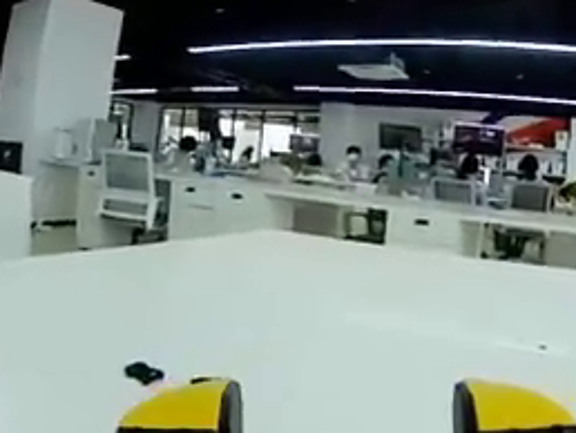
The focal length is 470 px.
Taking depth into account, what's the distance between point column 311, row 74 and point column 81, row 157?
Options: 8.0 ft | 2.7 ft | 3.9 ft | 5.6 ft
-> 8.0 ft
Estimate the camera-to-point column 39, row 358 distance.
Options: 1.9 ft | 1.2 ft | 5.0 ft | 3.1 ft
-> 1.2 ft
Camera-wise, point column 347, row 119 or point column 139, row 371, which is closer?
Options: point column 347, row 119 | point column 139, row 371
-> point column 139, row 371
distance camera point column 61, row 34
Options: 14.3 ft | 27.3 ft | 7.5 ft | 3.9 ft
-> 14.3 ft
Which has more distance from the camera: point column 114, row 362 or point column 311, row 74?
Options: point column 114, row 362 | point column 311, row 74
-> point column 311, row 74
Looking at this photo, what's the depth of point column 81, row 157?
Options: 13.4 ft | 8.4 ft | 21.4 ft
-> 13.4 ft
